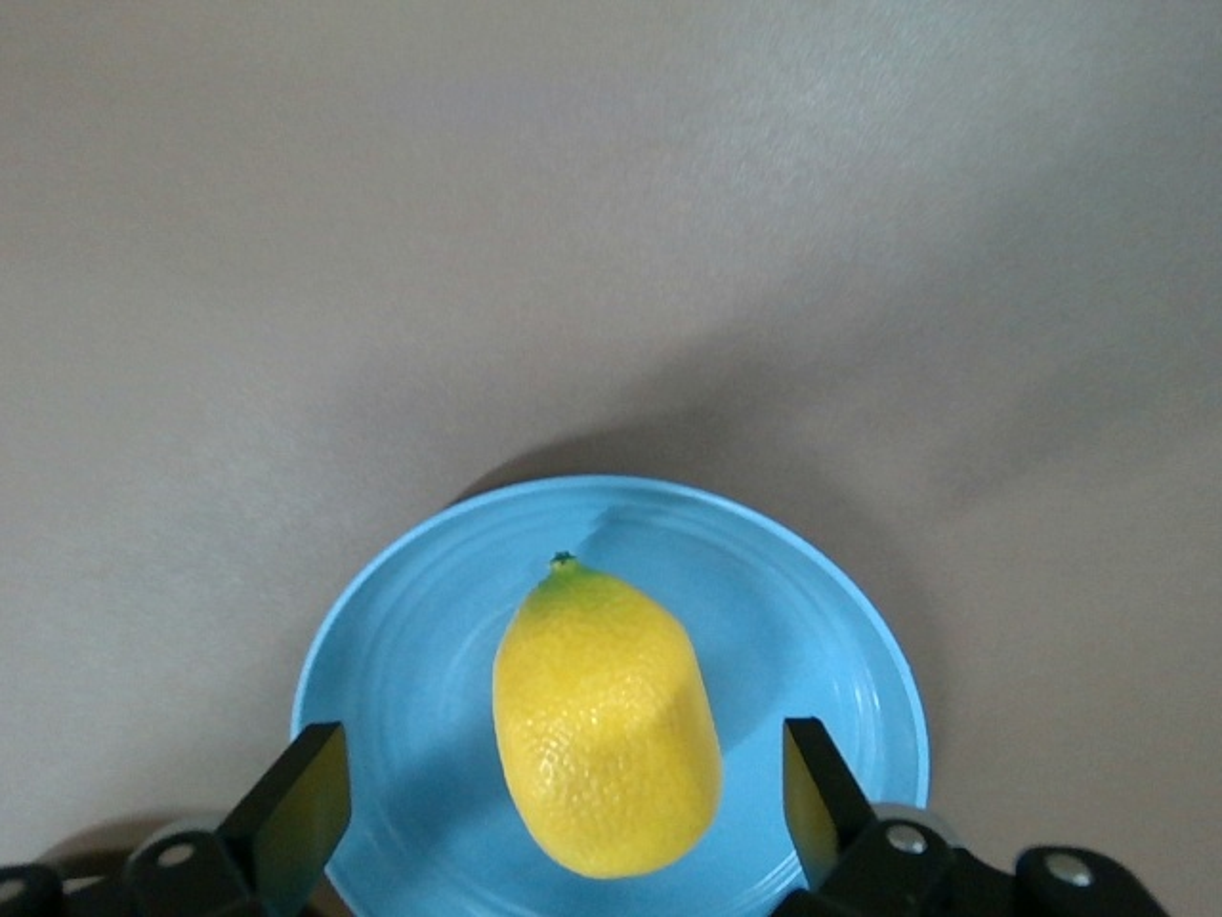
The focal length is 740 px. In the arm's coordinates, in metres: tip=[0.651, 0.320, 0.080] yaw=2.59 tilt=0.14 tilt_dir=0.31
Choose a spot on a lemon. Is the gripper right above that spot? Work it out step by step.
Lemon: at (606, 717)
Spot straight below the gripper: (578, 685)
Error right in the picture ≈ 0.006 m
Error up in the picture ≈ -0.007 m
Picture right, in the arm's axes = (cos(yaw), sin(yaw)) = (cos(2.59), sin(2.59)) = (-0.852, 0.524)
Picture up, in the arm's axes = (-sin(yaw), cos(yaw)) = (-0.524, -0.852)
Move = error right × picture right + error up × picture up = 0.006 × (-0.852, 0.524) + (-0.007) × (-0.524, -0.852) = (-0.001, 0.009) m
Goal = tip + move = (0.651, 0.320) + (-0.001, 0.009) = (0.650, 0.329) m
Length of the move = √((-0.001)² + 0.009²) = 0.009 m
Lined up (within 0.02 m)? 0.009 < 0.02, so yes
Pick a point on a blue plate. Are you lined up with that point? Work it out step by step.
Blue plate: at (810, 631)
Spot straight below the gripper: (578, 685)
Error right in the picture ≈ 0.066 m
Error up in the picture ≈ -0.009 m (as if seen from straight overhead; perspective puts the point's pixel above the landing spot)
Picture right, in the arm's axes = (cos(yaw), sin(yaw)) = (cos(2.59), sin(2.59)) = (-0.852, 0.524)
Picture up, in the arm's axes = (-sin(yaw), cos(yaw)) = (-0.524, -0.852)
Move = error right × picture right + error up × picture up = 0.066 × (-0.852, 0.524) + (-0.009) × (-0.524, -0.852) = (-0.052, 0.042) m
Goal = tip + move = (0.651, 0.320) + (-0.052, 0.042) = (0.599, 0.362) m
Length of the move = √((-0.052)² + 0.042²) = 0.067 m
Lined up (within 0.02 m)? 0.067 ≥ 0.02, so no
